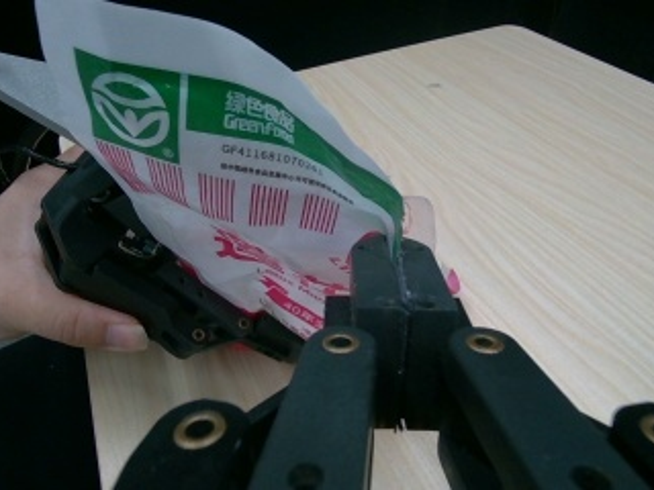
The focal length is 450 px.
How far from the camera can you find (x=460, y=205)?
1.124 ft

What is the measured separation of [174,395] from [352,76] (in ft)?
1.311

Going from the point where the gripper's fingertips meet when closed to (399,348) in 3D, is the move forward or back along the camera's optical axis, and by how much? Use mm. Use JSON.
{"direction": "back", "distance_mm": 32}

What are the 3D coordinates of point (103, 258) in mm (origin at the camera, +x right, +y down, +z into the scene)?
(-89, 5, 181)

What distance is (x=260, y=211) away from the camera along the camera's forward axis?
131mm

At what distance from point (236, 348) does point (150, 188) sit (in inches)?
5.96

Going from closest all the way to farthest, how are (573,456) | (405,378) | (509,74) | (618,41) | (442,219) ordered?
(573,456), (405,378), (442,219), (509,74), (618,41)

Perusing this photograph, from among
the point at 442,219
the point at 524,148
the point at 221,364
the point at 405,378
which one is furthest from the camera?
the point at 524,148

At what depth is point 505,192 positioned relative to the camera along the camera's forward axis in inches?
13.81

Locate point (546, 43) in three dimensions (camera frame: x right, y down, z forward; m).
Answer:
(0.287, -0.263, 0.563)

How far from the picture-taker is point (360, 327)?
79 millimetres

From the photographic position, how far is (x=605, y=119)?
1.396ft

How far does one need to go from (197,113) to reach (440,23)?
5.006 feet

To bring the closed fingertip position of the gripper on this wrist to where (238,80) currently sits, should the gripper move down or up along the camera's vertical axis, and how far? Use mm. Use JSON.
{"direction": "up", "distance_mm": 38}

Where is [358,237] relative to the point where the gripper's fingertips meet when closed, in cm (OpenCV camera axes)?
(-0.6, -0.8, 0.7)

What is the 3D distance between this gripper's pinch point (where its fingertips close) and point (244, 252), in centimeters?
5.6

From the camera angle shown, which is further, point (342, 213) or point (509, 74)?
point (509, 74)

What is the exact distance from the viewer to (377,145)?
40.6cm

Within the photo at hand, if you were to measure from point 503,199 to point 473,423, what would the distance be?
0.314 metres

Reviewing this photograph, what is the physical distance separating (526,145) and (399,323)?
0.375 metres

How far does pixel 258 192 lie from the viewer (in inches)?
4.97

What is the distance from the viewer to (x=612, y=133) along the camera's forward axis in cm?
40.6

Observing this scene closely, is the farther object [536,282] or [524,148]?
[524,148]

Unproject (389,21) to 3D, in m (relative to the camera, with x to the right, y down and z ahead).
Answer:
(0.177, -0.632, 1.241)

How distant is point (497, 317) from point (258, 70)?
229mm

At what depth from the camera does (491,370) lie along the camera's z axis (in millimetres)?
64

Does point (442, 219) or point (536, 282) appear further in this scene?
point (442, 219)
